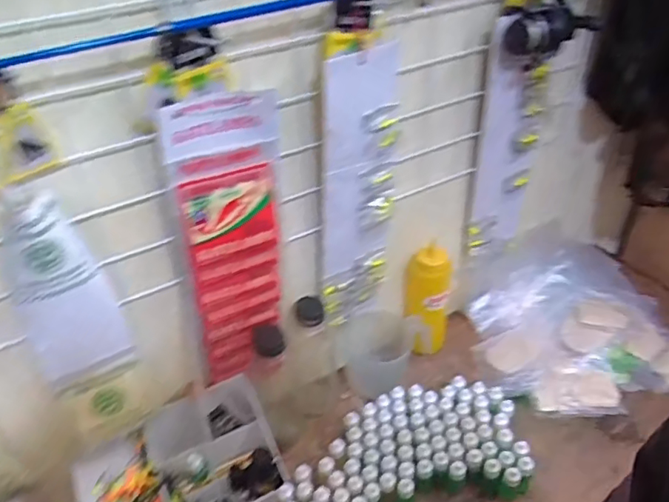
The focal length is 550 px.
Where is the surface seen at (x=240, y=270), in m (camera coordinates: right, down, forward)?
(-0.106, 0.022, 0.626)

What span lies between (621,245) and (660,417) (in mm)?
362

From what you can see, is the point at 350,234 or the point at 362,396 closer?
the point at 350,234

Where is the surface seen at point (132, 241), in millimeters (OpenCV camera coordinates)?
(-206, -10, 566)

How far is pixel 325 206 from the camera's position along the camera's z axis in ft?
2.19

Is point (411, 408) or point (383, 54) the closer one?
point (383, 54)

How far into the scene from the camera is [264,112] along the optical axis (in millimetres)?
540

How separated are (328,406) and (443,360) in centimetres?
19.9

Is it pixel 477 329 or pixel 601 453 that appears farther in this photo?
pixel 477 329

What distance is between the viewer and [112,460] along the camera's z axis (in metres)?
0.68

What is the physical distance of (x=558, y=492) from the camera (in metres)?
0.70

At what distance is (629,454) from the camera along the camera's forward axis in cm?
73.3

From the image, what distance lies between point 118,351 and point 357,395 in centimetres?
36.5

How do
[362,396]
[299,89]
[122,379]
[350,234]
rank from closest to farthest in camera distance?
1. [299,89]
2. [122,379]
3. [350,234]
4. [362,396]

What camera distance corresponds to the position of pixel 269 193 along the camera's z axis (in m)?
0.60

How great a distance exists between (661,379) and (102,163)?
0.81 meters

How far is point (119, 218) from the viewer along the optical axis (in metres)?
0.55

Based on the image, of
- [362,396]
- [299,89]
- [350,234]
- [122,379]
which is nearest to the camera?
[299,89]

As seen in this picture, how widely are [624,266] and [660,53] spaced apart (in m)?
0.45

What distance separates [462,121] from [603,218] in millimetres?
452

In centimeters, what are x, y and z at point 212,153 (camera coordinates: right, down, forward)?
(-12.0, -9.6, 54.6)

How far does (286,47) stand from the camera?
0.53 meters

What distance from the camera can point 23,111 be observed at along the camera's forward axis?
0.45m
